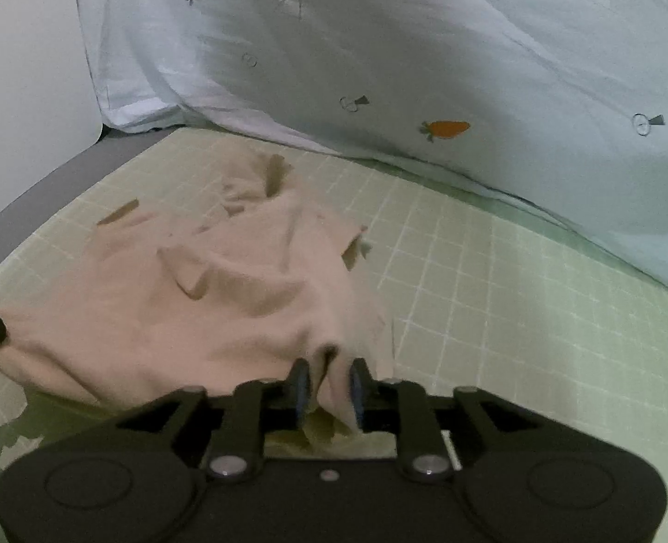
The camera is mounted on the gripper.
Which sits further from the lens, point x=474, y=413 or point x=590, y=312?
point x=590, y=312
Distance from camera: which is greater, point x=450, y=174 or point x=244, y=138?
point x=244, y=138
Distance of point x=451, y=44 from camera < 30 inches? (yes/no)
Yes.
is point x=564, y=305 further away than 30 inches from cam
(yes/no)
No.
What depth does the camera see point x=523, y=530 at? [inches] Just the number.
1.4
